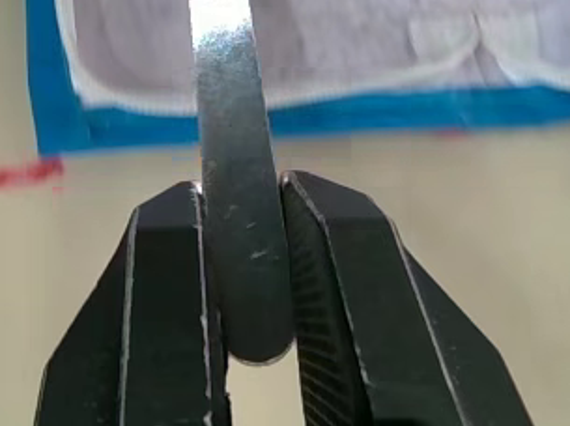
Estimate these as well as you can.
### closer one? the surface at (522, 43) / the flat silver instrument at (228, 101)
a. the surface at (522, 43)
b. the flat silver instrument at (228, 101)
b.

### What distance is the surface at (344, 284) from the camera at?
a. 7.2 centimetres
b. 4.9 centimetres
a.

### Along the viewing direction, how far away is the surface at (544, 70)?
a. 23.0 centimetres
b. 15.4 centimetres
b.

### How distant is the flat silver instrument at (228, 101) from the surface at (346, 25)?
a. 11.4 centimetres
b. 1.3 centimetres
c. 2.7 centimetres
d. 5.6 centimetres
d.

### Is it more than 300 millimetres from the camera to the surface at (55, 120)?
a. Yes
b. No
b.

